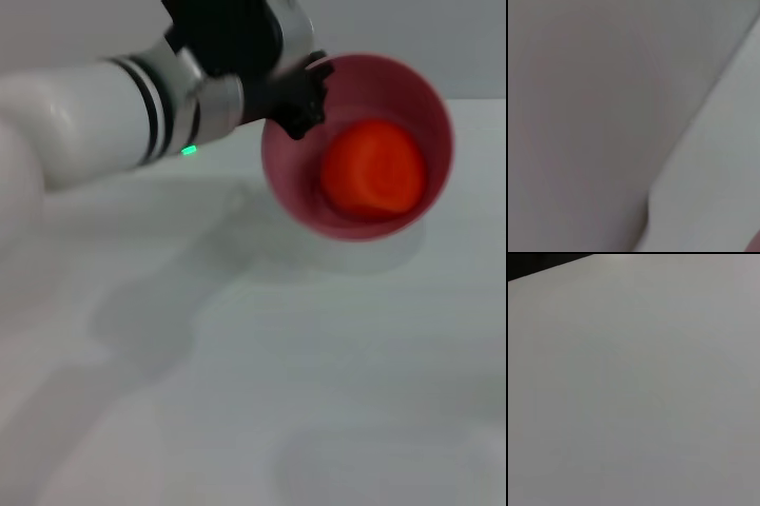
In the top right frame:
So how far away from us is the grey wall seen at (529, 98) in this picture, in m?
0.330 meters
Which is farther out, the spot at pixel (572, 224) or the spot at pixel (664, 70)?
the spot at pixel (664, 70)
I need to know: is the spot at pixel (597, 172) over 0.7 meters from the camera? Return a boolean.
false
distance from camera to the spot at pixel (727, 186), in m?
0.427 meters
How far away from the viewer does the spot at pixel (534, 164) sit, in m?
0.350 meters
quick q: the spot at pixel (541, 128) under 0.6 meters from the cam? Return a boolean.
true
Is the spot at pixel (692, 104) more than 0.24 meters from where the picture was taken? Return a boolean.
true
how far the spot at pixel (597, 172) from the grey wall seen at (529, 98)
In m, please.
0.120 meters
